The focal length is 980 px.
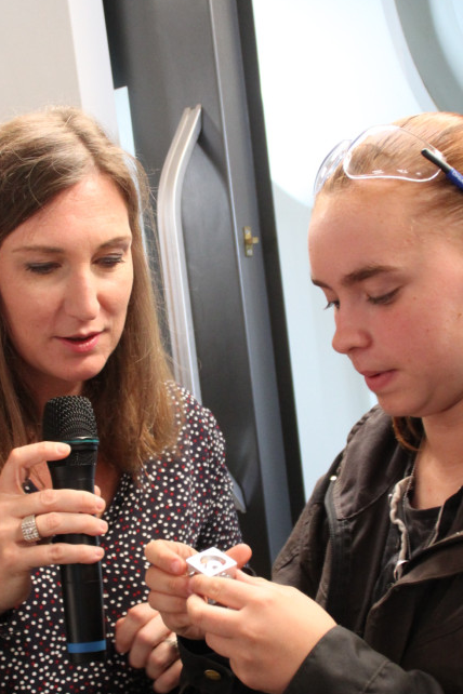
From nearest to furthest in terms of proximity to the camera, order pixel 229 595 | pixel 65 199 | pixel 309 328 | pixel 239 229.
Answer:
pixel 229 595 → pixel 65 199 → pixel 239 229 → pixel 309 328

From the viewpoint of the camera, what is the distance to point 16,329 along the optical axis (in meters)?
1.23

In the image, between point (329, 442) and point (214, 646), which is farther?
point (329, 442)

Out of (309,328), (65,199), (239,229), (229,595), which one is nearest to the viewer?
(229,595)

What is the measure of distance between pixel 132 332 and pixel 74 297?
0.65ft

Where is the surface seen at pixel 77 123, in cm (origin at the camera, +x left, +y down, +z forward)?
(21, -30, 131)

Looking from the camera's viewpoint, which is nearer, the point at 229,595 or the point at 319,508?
the point at 229,595

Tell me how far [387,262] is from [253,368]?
69 centimetres

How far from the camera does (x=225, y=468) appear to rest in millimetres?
1425

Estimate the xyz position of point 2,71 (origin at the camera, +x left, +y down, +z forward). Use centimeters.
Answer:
(40, -48, 173)

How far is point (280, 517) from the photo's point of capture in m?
1.69

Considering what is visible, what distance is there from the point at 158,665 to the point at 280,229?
1.04 meters

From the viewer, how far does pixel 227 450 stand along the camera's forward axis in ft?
5.58

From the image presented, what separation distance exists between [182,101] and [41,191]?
50cm

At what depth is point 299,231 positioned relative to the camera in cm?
200

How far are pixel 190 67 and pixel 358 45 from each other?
1.87ft

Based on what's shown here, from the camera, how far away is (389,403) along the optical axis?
1.01m

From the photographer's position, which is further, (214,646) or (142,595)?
(142,595)

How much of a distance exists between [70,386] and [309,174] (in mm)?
915

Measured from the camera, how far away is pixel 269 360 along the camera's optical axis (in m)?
1.68

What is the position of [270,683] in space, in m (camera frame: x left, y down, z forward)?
(-0.04, 0.32, 0.91)

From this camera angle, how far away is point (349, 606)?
111 centimetres

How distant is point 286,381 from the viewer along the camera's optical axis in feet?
5.53
